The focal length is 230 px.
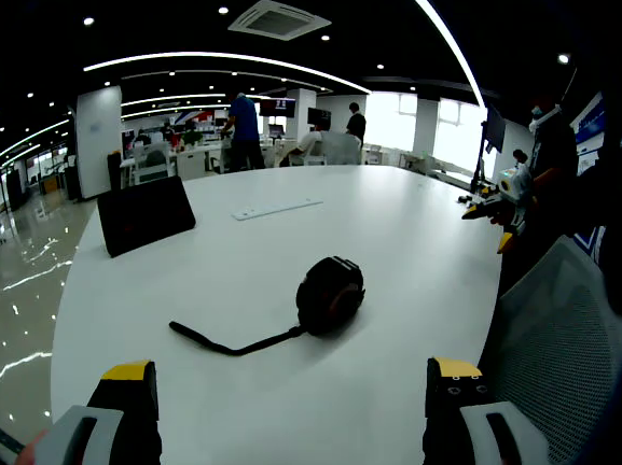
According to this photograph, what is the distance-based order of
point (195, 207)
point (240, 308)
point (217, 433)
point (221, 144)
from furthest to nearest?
point (221, 144)
point (195, 207)
point (240, 308)
point (217, 433)

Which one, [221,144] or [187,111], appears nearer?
[221,144]

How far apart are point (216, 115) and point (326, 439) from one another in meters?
7.098

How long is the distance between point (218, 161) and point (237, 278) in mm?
3414

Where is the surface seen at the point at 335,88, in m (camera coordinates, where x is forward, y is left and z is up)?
(5.723, -0.744, 4.181)

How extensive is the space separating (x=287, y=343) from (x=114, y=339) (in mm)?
239

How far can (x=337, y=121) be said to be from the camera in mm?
6616

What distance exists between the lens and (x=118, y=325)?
219 mm

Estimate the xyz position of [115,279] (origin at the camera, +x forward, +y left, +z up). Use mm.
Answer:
(303, 355, -76)

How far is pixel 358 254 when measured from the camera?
0.462 meters

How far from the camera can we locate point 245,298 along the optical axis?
31.4 centimetres

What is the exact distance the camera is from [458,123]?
4249 mm

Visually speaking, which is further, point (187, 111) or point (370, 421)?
point (187, 111)

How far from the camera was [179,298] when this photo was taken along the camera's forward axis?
294mm

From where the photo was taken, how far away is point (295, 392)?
193 mm

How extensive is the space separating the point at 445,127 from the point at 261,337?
19.880 feet

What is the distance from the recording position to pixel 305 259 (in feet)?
1.391

